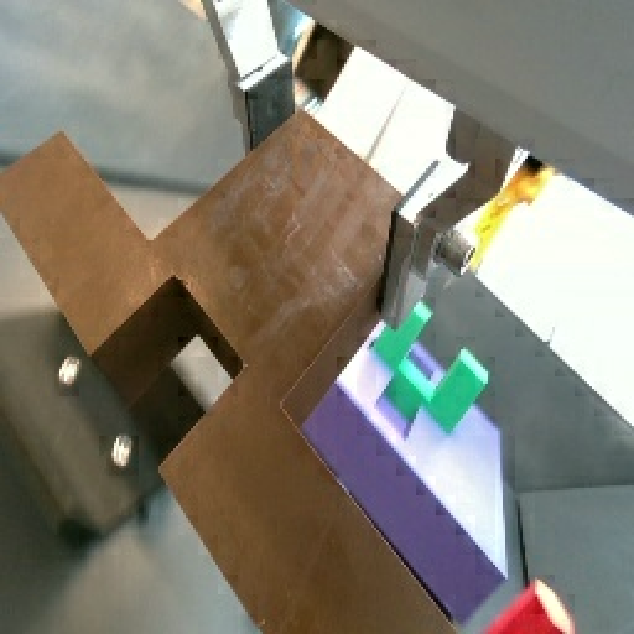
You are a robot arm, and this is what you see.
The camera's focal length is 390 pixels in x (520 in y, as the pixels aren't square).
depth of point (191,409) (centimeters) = 22
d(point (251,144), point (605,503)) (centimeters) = 55
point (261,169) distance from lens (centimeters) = 14
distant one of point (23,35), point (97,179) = point (23,35)
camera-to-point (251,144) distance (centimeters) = 15
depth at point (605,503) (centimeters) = 47
